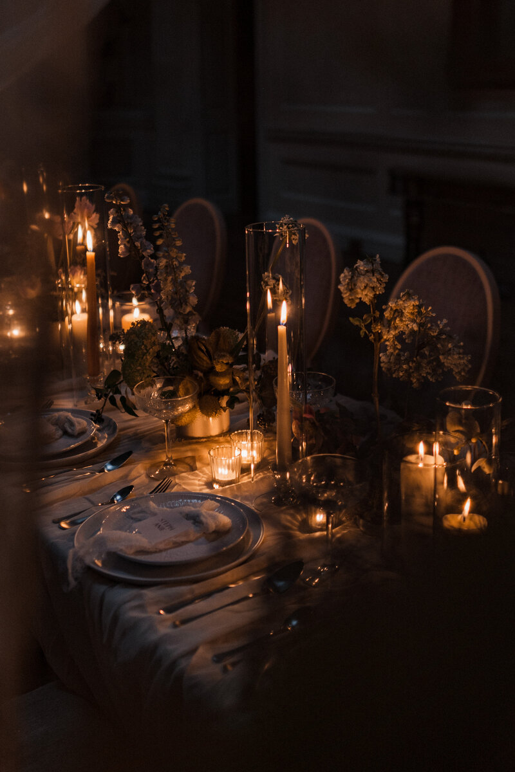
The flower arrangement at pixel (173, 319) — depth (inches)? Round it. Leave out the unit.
81
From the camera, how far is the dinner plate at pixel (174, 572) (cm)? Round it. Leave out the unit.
162
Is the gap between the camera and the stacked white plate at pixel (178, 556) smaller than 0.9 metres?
No
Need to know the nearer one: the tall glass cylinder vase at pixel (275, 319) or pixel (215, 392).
tall glass cylinder vase at pixel (275, 319)
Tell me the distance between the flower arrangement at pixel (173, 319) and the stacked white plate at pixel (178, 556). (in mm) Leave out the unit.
558
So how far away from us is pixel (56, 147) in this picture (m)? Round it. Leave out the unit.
0.94
